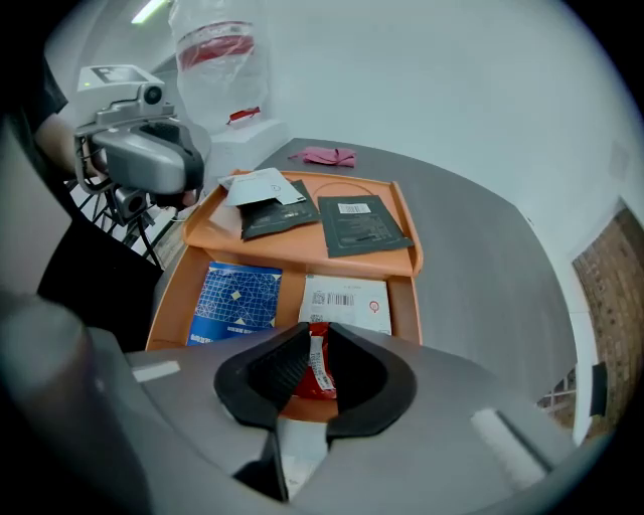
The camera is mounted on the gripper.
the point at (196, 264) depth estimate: 5.8 inches
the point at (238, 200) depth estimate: 5.1 inches
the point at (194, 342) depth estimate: 4.7 inches
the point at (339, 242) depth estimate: 5.2 inches
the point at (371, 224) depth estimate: 5.9 inches
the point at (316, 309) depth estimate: 6.1 inches
